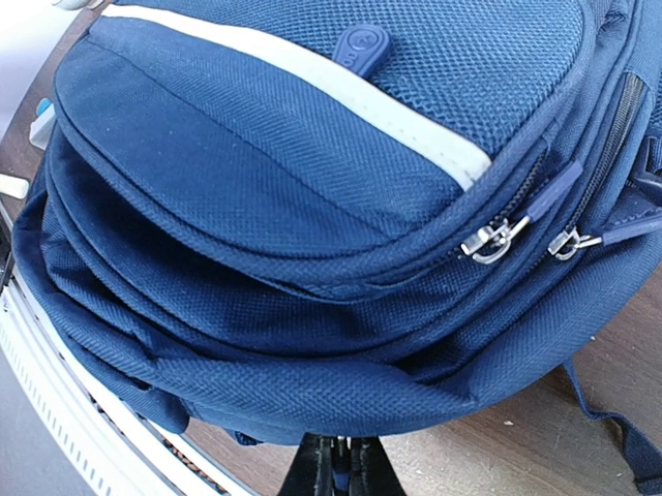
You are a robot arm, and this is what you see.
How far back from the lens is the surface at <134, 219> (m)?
0.086
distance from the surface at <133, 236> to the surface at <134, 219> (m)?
0.005
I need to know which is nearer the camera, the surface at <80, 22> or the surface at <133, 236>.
surface at <133, 236>
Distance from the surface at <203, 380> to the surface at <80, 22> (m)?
0.608
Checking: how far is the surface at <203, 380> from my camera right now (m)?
0.067
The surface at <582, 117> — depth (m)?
0.072
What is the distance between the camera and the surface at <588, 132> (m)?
0.074
